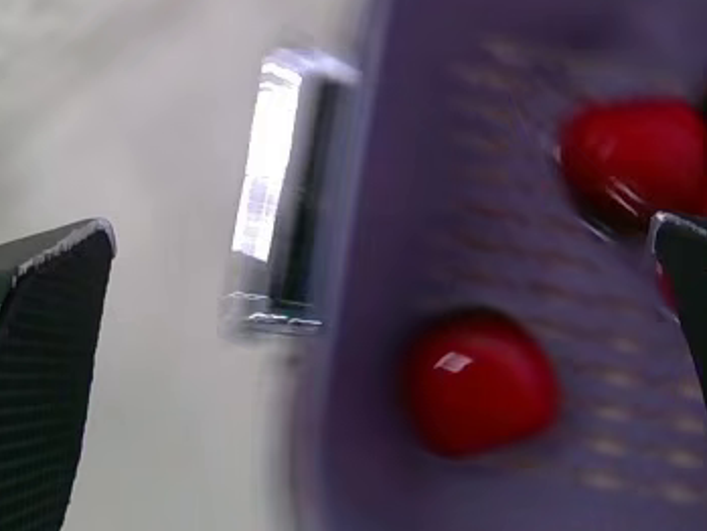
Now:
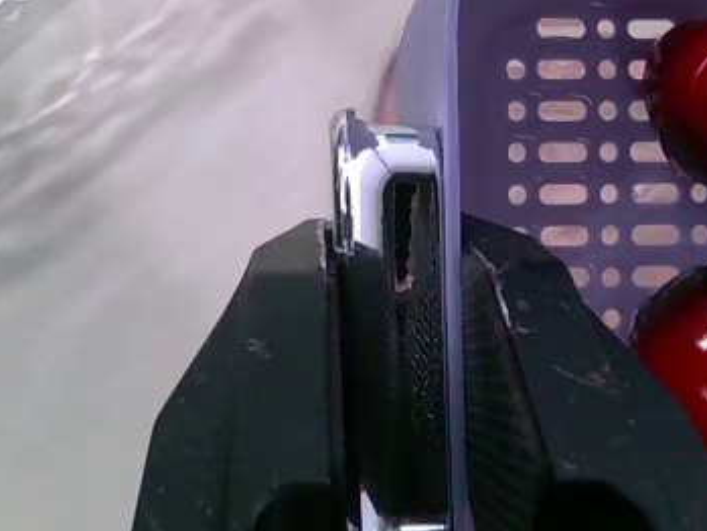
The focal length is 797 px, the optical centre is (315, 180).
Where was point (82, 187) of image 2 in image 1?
[0, 150]
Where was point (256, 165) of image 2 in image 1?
[205, 115]
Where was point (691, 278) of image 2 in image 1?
moved
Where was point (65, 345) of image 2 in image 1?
out of view
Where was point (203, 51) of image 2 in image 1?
out of view
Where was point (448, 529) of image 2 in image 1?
on the gripper
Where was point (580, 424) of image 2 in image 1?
on the gripper
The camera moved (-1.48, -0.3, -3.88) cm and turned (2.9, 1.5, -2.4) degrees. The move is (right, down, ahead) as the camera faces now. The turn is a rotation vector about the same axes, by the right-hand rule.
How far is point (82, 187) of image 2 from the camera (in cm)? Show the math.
Match in image 1: (0, 150)
Lens distortion: small
Without the rotation = (0, 150) rotated by (-2.9, -1.5, 2.4) degrees = (-23, 177)
Shift in x = -23 − 82 = -105 px
Pixels from centre = -23 − 315 = -338 px
Depth = (focal length × move right − pixels from centre × move ahead) ÷ shift = (797 × (-1.48) − (-338) × (-3.88)) ÷ (-105) = (-1179.56 − 1311.44) ÷ (-105) = -2491 ÷ (-105) = 23.7 cm
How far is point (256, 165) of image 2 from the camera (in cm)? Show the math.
Match in image 1: (205, 115)
Lens distortion: small
Without the rotation = (205, 115) rotated by (-2.9, -1.5, 2.4) degrees = (186, 150)
Shift in x = 186 − 256 = -70 px
Pixels from centre = 186 − 315 = -129 px
Depth = (focal length × move right − pixels from centre × move ahead) ÷ shift = (797 × (-1.48) − (-129) × (-3.88)) ÷ (-70) = (-1179.56 − 500.52) ÷ (-70) = -1680.08 ÷ (-70) = 24.0 cm
